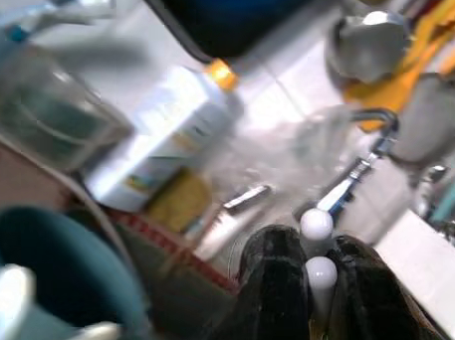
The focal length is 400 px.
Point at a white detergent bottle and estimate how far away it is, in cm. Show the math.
Location: (186, 111)
Edges: (97, 200), (228, 68)
Size in pixels = sqrt((228 - 97)^2 + (200 - 68)^2) = 186 px
True size: about 22.7 cm
Distance = focal length * true size / size in pixels = 400 * 22.7 / 186 = 48.8 cm
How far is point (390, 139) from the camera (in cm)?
50.0
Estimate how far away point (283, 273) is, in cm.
7.5
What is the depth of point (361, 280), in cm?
7.4
